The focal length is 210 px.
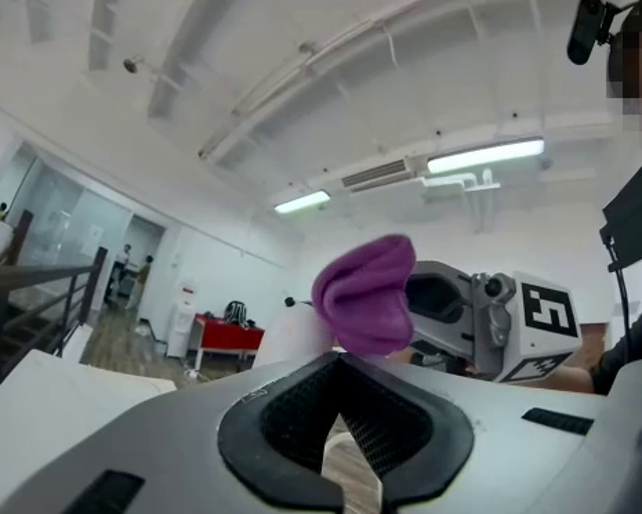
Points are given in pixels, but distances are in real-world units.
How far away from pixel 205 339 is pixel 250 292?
1.660 meters

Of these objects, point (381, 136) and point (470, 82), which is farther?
point (381, 136)

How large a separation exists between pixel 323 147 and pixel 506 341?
133.74 inches

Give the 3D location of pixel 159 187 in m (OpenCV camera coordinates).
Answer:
(-3.015, -1.266, 3.297)

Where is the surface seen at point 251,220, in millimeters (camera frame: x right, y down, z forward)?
(-1576, -827, 4645)

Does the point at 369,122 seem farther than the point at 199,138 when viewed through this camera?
No

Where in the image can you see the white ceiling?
(300,39)

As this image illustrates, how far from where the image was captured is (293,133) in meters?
2.911

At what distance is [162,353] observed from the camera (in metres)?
2.942

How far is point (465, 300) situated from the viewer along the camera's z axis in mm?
171

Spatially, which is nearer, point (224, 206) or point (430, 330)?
point (430, 330)

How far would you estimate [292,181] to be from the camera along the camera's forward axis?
4025mm

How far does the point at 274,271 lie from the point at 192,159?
3038 millimetres

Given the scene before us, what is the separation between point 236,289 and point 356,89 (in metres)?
4.110

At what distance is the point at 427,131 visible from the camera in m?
2.219

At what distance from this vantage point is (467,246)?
291.9 centimetres

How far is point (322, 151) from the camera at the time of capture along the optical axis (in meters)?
3.117

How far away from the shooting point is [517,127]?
1597 mm
